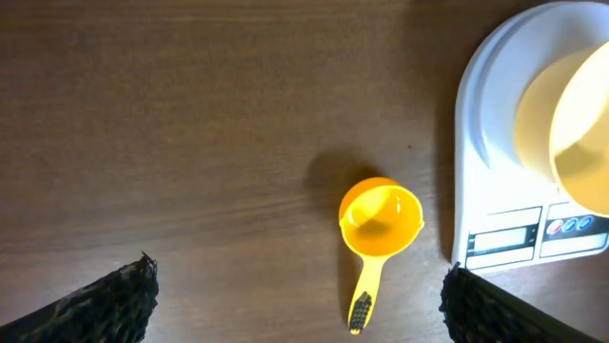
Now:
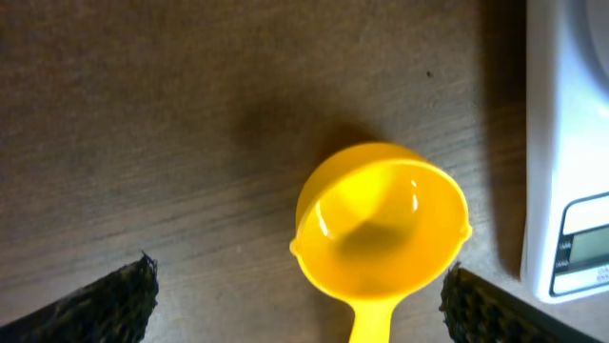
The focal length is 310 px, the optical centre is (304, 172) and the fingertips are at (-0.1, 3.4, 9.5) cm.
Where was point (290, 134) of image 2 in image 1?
[339, 168]
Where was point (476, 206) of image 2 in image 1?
[430, 217]
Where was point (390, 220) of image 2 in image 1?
[384, 218]
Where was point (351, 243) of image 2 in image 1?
[364, 228]
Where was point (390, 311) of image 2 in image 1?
[381, 264]
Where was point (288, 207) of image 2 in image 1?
[333, 207]
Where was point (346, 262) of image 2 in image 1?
[361, 237]
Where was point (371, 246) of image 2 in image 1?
[374, 231]
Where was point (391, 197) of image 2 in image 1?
[386, 206]
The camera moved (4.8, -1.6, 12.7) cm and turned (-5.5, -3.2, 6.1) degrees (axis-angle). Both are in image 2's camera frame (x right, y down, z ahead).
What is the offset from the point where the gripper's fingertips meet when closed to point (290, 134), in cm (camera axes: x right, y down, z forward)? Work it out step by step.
Match in image 1: (339, 168)
Lens distortion: small
Without the rotation = (339, 168) rotated by (5.5, 3.2, -6.1) degrees = (355, 133)
Disparity in x = 355 - 290 = 65 px
Pixels from centre = 355 - 304 = 51 px
Depth = (focal length · move right - pixels from centre · move ahead) / disparity = (310 · 4.8 - 51 · 12.7) / 65 = (1488 - 647.7) / 65 = 840.3 / 65 = 12.9 cm
Right of the camera = (x - centre x) · depth / focal length = (290 - 304) · 12.9 / 310 = -0.6 cm
Down from the camera = (y - centre y) · depth / focal length = (134 - 172) · 12.9 / 310 = -1.6 cm
From the fingertips = (right, down, depth) - fingertips = (-0.6, -1.6, 12.9) - (-0.1, 3.4, 9.5) = (-0.5, -5.0, 3.4) cm
If I closed now, would that point be between the fingertips? no
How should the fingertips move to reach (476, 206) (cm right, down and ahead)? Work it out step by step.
Match in image 1: (430, 217)
Lens distortion: small
Without the rotation = (430, 217) rotated by (5.5, 3.2, -6.1) degrees = (452, 173)
Disparity in y = 173 - 206 = -33 px
Pixels from centre = 173 - 172 = 1 px
Depth = (focal length · move down - pixels from centre · move ahead) / disparity = (310 · (-1.6) - 1 · 12.7) / (-33) = (-496 - 12.7) / (-33) = -508.7 / (-33) = 15.4 cm
Right of the camera = (x - centre x) · depth / focal length = (476 - 304) · 15.4 / 310 = 8.5 cm
Down from the camera = (y - centre y) · depth / focal length = (206 - 172) · 15.4 / 310 = 1.7 cm
From the fingertips = (right, down, depth) - fingertips = (8.5, 1.7, 15.4) - (-0.1, 3.4, 9.5) = (8.6, -1.7, 5.9) cm
If I closed now, would that point be between the fingertips? no
